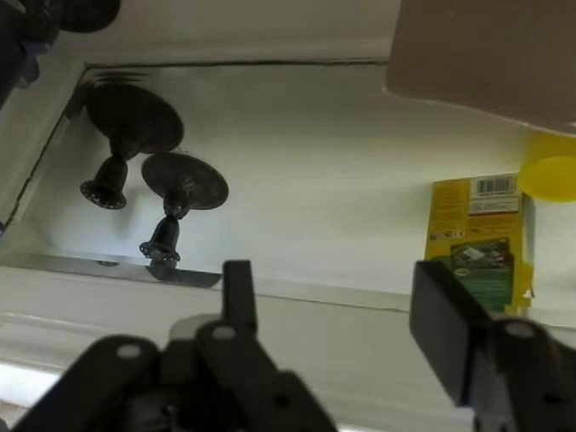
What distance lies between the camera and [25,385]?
33.0 centimetres

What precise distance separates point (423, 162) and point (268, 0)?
18.4 cm

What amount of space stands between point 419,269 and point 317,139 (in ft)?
1.198

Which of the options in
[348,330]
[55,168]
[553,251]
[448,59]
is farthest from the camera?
[553,251]

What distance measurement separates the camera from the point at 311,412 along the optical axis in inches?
3.77

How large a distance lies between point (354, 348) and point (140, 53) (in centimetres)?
31.8

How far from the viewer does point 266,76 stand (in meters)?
0.487

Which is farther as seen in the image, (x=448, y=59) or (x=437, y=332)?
(x=448, y=59)

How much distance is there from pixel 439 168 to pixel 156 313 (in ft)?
0.953

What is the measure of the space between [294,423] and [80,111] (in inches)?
18.00

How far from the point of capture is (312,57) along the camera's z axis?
472mm

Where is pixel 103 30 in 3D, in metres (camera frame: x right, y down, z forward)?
(-0.146, -0.148, 0.487)

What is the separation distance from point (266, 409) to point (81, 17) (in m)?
0.447

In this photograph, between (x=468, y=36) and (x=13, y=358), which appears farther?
(x=13, y=358)

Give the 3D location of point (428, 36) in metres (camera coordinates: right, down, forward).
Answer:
(0.050, -0.065, 0.235)

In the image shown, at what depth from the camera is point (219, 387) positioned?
0.102 m

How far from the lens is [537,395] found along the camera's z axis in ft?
0.337

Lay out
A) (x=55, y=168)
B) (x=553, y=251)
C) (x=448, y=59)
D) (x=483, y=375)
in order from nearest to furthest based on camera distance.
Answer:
1. (x=483, y=375)
2. (x=448, y=59)
3. (x=55, y=168)
4. (x=553, y=251)

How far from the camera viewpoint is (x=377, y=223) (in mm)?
594

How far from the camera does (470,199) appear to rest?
1.733ft

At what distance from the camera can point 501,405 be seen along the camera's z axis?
0.108 m

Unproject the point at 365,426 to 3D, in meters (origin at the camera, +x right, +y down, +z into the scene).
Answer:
(0.031, 0.087, 0.265)

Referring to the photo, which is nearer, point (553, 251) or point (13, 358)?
point (13, 358)
